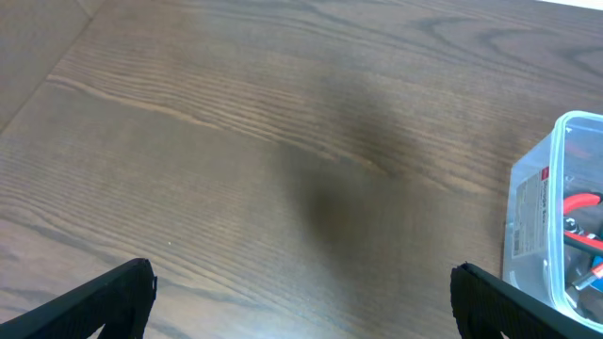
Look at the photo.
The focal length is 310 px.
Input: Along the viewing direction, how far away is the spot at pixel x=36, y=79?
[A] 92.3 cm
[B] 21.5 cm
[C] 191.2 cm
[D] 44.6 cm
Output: [D]
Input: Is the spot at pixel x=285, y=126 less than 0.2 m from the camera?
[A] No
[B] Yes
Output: [A]
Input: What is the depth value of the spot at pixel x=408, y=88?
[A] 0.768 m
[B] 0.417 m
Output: [B]
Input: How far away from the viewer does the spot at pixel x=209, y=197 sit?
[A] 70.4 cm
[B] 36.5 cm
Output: [B]
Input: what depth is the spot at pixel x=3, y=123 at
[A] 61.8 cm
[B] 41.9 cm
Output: [B]
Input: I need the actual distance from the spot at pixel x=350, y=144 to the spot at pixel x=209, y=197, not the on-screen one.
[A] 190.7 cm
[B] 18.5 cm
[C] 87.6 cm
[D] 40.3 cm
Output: [B]
